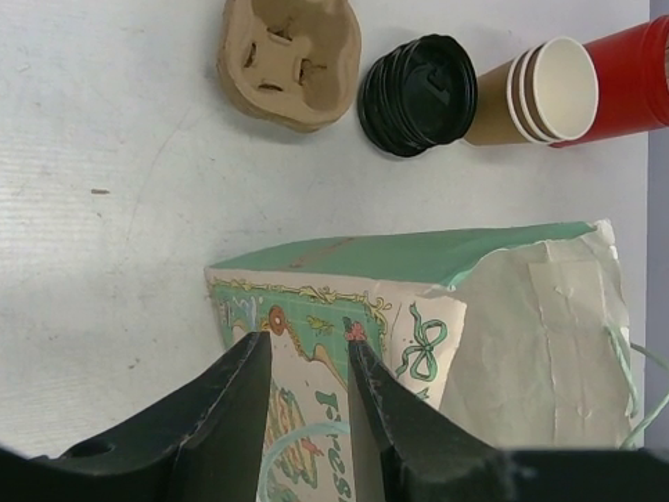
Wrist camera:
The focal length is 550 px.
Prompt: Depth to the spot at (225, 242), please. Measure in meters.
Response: 0.444 m or so.

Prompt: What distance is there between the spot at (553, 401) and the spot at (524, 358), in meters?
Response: Around 0.031 m.

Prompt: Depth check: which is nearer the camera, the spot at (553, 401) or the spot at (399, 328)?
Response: The nearer one is the spot at (399, 328).

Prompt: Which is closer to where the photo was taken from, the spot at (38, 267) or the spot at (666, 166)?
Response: Looks like the spot at (38, 267).

